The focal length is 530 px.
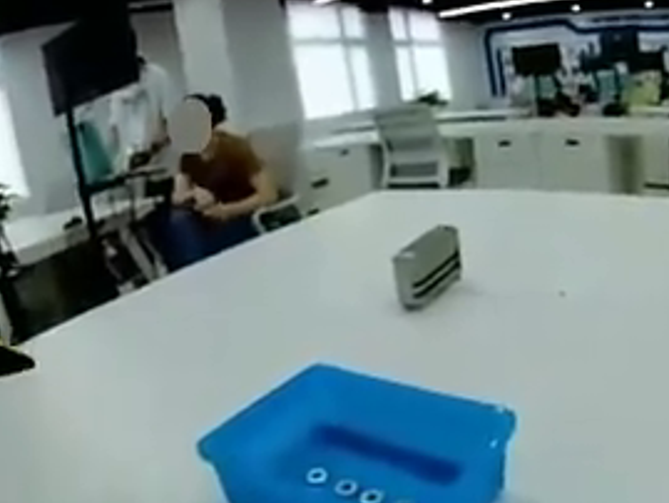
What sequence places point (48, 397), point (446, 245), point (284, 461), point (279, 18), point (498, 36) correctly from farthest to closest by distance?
point (498, 36)
point (279, 18)
point (446, 245)
point (48, 397)
point (284, 461)

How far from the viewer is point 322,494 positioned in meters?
0.316

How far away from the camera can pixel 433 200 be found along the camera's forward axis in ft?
3.803

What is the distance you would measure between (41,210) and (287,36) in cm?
254.7

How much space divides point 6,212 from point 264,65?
2.335 m

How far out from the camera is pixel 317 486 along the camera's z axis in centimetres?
32.4

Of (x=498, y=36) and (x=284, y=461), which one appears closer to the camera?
(x=284, y=461)

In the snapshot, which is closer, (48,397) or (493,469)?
(493,469)

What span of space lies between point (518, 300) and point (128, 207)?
1993 mm

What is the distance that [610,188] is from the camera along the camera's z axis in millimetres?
2423

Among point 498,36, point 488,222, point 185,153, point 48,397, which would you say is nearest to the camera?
point 48,397

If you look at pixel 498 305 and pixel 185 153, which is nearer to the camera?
pixel 498 305

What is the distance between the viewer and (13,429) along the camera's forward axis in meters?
0.457

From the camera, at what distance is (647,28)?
15.819 ft

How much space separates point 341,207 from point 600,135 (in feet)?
5.770

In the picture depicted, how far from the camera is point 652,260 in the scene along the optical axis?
0.609m

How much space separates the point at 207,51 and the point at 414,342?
13.060ft

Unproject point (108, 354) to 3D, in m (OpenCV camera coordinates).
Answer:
(-0.287, 0.125, 0.611)

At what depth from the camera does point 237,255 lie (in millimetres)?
981

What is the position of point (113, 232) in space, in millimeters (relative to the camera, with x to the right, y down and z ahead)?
(-1016, -101, 2267)

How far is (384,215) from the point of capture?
3.594 ft

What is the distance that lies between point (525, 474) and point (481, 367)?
0.148 metres

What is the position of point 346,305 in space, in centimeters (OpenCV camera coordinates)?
(1.5, 6.5, 63.8)
